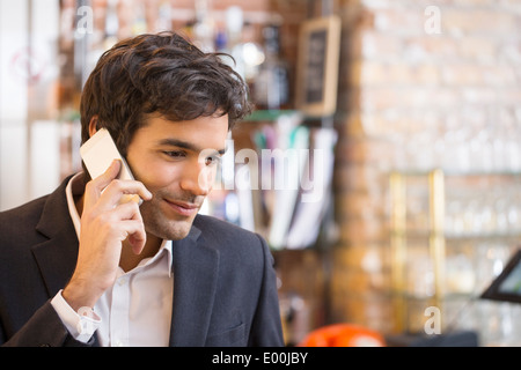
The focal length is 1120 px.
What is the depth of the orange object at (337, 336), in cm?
182.0
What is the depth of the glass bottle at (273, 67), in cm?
268.8
